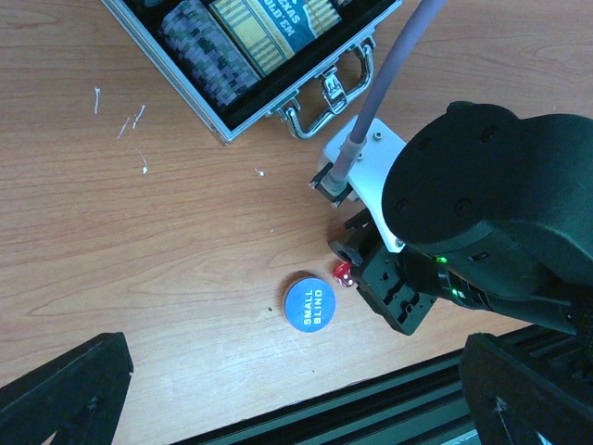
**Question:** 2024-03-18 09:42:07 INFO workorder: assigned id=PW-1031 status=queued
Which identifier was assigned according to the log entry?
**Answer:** The assigned identifier is PW-1031.

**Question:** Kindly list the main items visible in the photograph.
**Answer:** Robotic arm, red die, blue token, open case, wooden surface

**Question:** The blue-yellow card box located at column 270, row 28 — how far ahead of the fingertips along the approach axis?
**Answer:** 0.250 m.

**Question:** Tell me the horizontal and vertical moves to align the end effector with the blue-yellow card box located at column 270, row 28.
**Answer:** Left by 0.020 m / up by 0.092 m.

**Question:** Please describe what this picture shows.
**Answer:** The picture shows a dark robotic arm with a gripper working over a wood-grain surface, near a red die, a round blue token and an open case with poker items inside.

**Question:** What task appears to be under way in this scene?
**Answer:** A robotic arm appears to be handling a small red die on the table.

